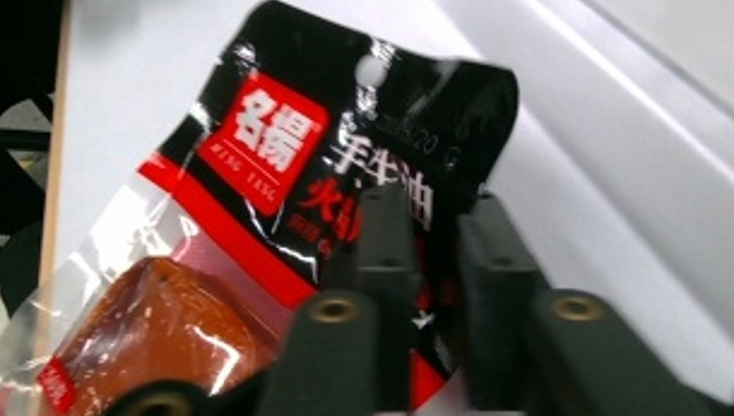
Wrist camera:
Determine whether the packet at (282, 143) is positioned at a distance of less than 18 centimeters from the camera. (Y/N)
Y
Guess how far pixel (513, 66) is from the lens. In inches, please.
approx. 6.1 inches
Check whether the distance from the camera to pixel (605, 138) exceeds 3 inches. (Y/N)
Y
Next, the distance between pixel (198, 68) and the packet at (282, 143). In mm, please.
approx. 98 millimeters
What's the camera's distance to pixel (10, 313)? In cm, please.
approx. 29.4 centimeters
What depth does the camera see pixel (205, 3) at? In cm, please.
approx. 23.7 centimeters
